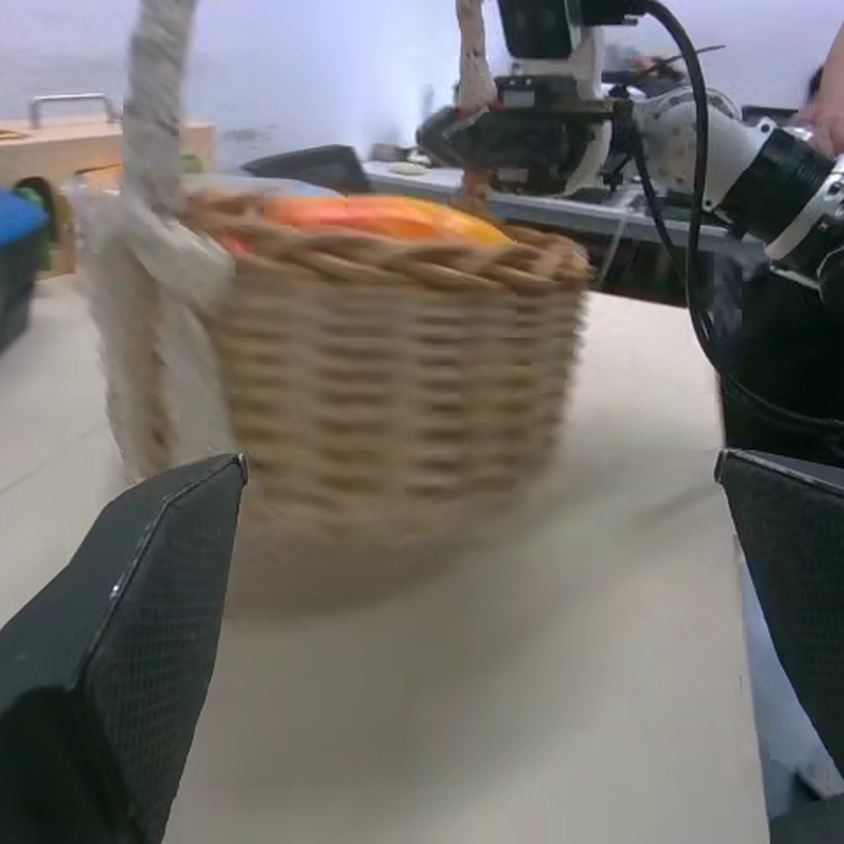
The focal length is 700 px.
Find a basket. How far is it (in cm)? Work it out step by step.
Pixel: (387, 377)
Edges: (90, 234), (576, 348)
Span in the image = √((576 − 90)² + (348 − 234)²) = 499 px
Physical span ≈ 16.9 cm
Depth = focal length × physical span ÷ span in the image = 700 × 16.9 ÷ 499 = 23.7 cm
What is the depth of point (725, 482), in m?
0.103
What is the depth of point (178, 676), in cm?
7.3
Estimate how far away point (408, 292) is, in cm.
21.0
